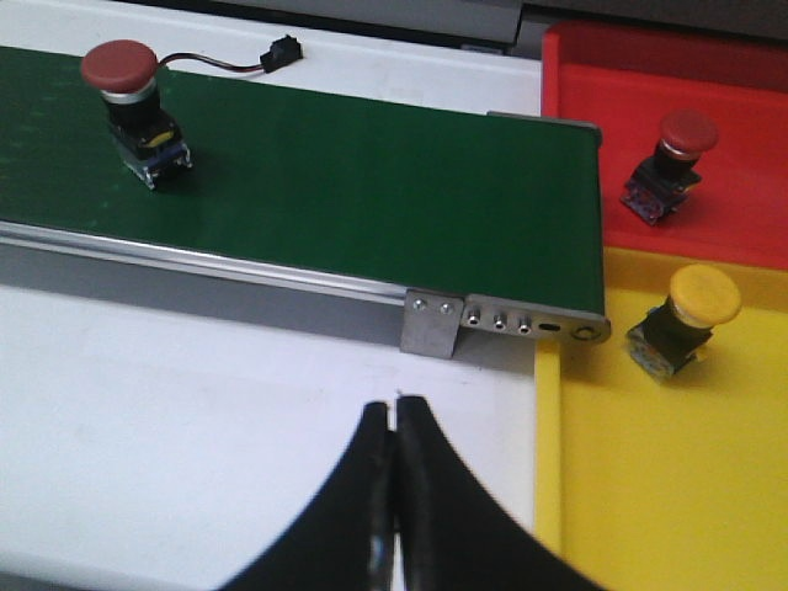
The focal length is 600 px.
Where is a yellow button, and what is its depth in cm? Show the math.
Location: (707, 298)
Edges: (670, 295), (740, 295)
Size in pixels = 740 - 670 = 70 px
Physical size ≈ 3.7 cm
Distance = focal length × physical size / size in pixels = 600 × 3.7 / 70 = 31.7 cm
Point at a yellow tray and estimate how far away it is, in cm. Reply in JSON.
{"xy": [663, 477], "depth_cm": 34.7}
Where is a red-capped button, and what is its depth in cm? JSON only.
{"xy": [118, 67], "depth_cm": 31.6}
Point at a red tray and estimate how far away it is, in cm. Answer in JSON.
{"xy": [613, 76], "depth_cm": 55.4}
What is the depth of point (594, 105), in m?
0.532
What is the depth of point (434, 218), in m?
0.363
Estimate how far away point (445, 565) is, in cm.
6.4
